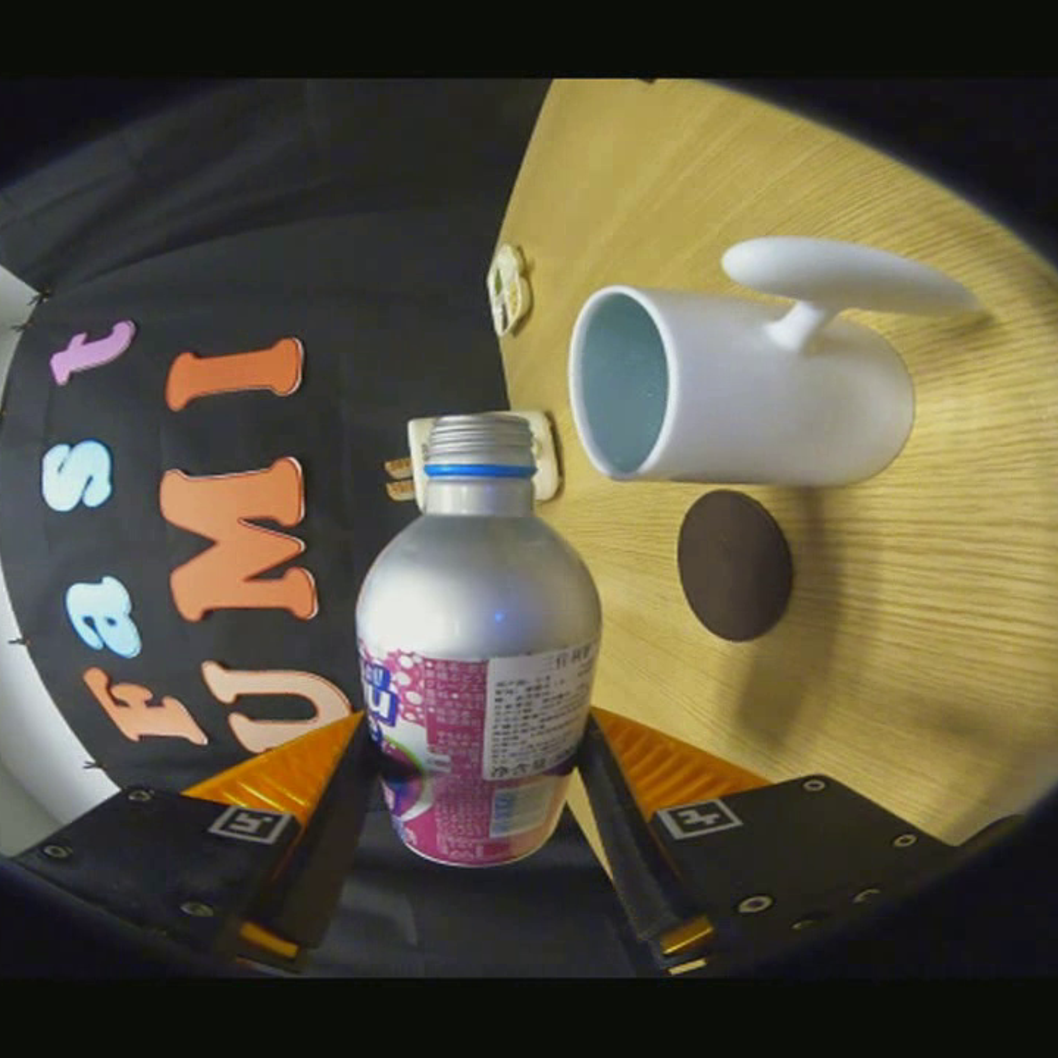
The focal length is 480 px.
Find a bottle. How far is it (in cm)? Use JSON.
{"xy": [478, 600], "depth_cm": 10.3}
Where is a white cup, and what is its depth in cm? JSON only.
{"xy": [732, 391], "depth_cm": 11.2}
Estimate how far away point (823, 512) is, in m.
0.16
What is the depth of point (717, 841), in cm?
6.2
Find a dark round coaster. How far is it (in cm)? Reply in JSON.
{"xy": [732, 545], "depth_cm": 23.0}
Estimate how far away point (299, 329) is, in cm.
80.6
